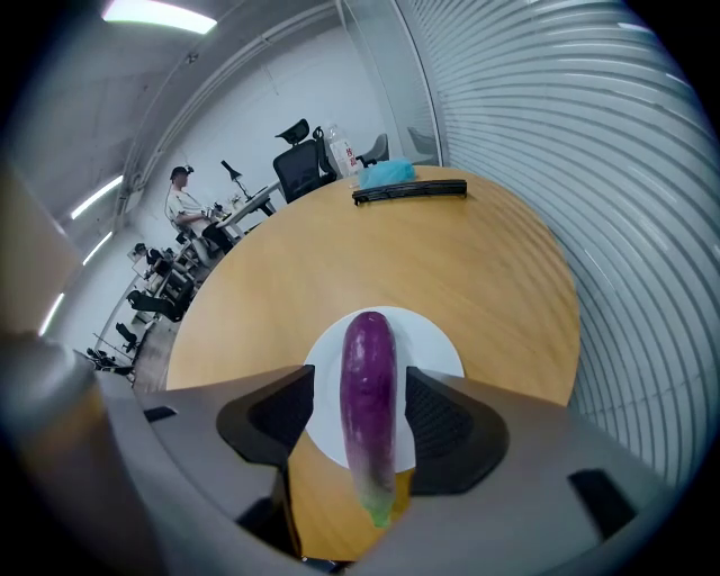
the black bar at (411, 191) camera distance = 34.5 centimeters
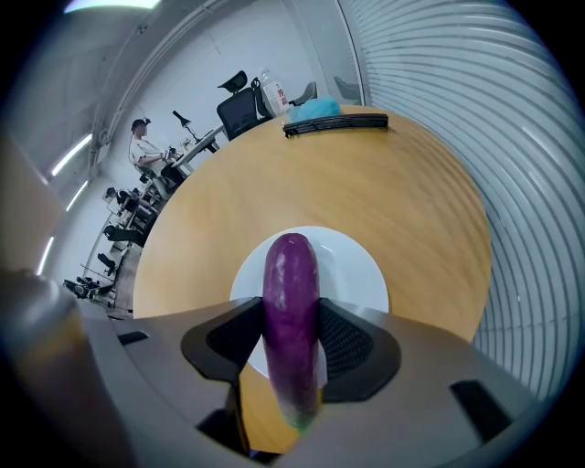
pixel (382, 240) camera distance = 13.9 centimeters
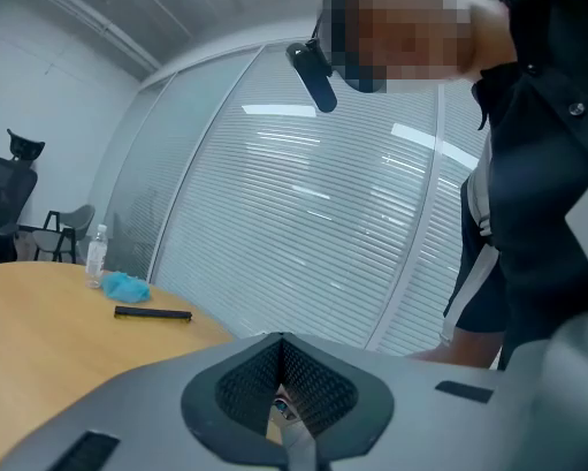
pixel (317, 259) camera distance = 59.5 centimeters
